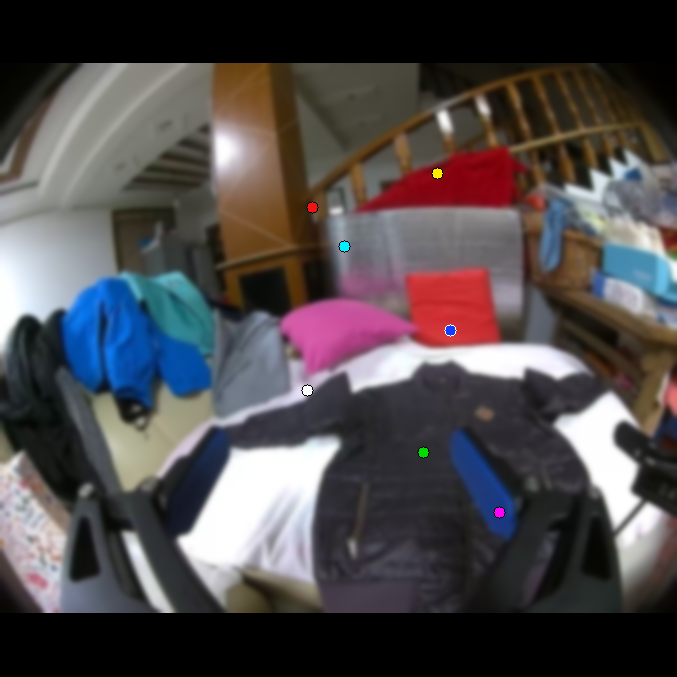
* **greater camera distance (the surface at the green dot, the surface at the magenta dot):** the surface at the green dot
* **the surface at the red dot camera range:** 49.7 in
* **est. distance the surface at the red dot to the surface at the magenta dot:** 58.5 in
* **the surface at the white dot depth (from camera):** 32.6 in
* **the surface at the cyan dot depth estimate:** 47.3 in
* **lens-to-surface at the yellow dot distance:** 37.4 in
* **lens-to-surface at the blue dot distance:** 39.7 in
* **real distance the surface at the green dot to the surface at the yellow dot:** 47.2 in
